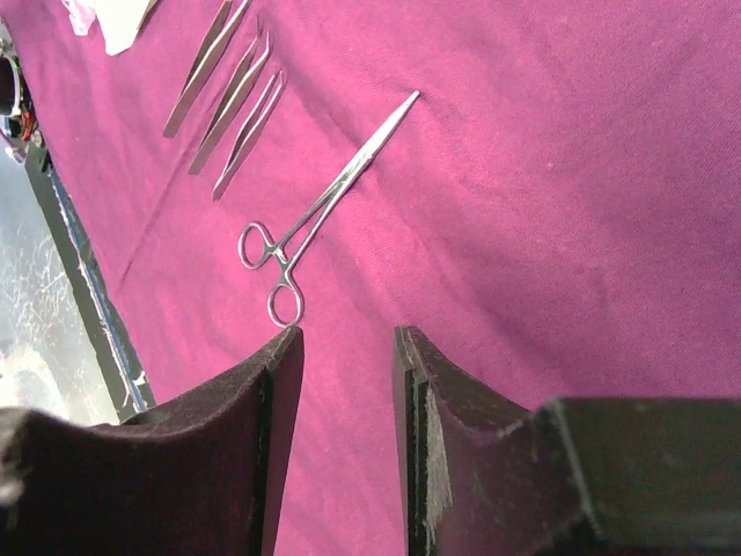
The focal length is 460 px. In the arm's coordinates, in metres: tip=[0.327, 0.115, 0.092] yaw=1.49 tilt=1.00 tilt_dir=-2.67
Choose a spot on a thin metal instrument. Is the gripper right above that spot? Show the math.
Thin metal instrument: pixel (330, 197)
Going straight down, the gripper lands at: (451, 309)
Offset right in the image ≈ -0.073 m
Offset up in the image ≈ 0.054 m
Image right, in the arm's axes = (cos(yaw), sin(yaw)) = (cos(1.49), sin(1.49)) = (0.081, 0.997)
Image up, in the arm's axes = (-sin(yaw), cos(yaw)) = (-0.997, 0.081)
Move = offset right × image right + offset up × image up = -0.073 × (0.081, 0.997) + 0.054 × (-0.997, 0.081) = (-0.060, -0.068) m
New position = tip + move = (0.327, 0.115) + (-0.060, -0.068) = (0.267, 0.047) m
Distance to move = √((-0.060)² + (-0.068)²) = 0.091 m
Lined up (within 0.02 m)? 0.091 ≥ 0.02, so no
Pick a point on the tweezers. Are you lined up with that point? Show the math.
Tweezers: pixel (250, 130)
Going straight down, the gripper lands at: (451, 309)
Offset right in the image ≈ -0.138 m
Offset up in the image ≈ 0.099 m
Image right, in the arm's axes = (cos(yaw), sin(yaw)) = (cos(1.49), sin(1.49)) = (0.081, 0.997)
Image up, in the arm's axes = (-sin(yaw), cos(yaw)) = (-0.997, 0.081)
Move = offset right × image right + offset up × image up = -0.138 × (0.081, 0.997) + 0.099 × (-0.997, 0.081) = (-0.110, -0.130) m
New position = tip + move = (0.327, 0.115) + (-0.110, -0.130) = (0.217, -0.015) m
Distance to move = √((-0.110)² + (-0.130)²) = 0.170 m
Lined up (within 0.02 m)? 0.170 ≥ 0.02, so no
